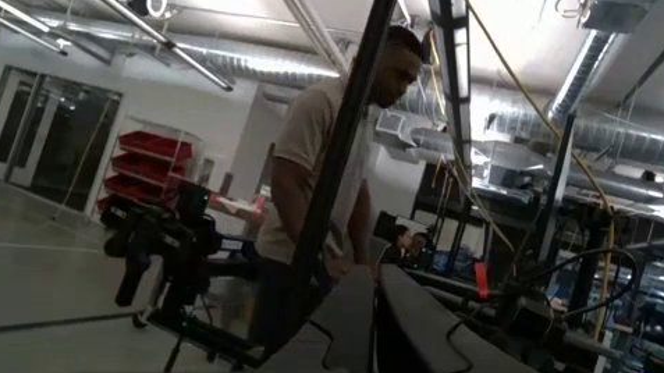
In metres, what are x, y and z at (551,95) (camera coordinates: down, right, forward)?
(-0.806, 1.949, 4.073)

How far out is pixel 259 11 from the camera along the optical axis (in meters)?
4.45

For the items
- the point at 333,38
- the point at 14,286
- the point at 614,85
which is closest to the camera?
the point at 14,286

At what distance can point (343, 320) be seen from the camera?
7.3cm

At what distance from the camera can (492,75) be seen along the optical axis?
399.3 cm

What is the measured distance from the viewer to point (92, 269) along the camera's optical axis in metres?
3.82

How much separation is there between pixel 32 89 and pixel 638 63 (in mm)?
6055

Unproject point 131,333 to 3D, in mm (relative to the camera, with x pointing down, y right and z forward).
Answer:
(918, -1255, 2748)

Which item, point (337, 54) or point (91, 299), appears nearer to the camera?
point (91, 299)

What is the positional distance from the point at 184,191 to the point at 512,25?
315.6 cm

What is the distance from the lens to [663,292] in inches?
181.97

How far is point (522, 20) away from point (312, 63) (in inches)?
86.63

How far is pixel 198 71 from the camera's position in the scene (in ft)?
17.03

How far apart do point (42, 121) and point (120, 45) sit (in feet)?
4.14

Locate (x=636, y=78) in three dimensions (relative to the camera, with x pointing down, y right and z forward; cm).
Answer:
(-86.6, 245.0, 369.7)

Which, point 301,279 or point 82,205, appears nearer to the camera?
point 301,279

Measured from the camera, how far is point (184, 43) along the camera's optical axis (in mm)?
4968

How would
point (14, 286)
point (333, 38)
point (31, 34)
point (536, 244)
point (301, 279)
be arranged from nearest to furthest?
point (301, 279)
point (536, 244)
point (14, 286)
point (333, 38)
point (31, 34)

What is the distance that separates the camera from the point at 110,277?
3754 millimetres

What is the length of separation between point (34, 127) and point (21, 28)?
1167mm

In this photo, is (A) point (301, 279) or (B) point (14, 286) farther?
(B) point (14, 286)

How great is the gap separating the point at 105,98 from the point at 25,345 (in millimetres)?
3689

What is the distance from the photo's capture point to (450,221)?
15.675ft
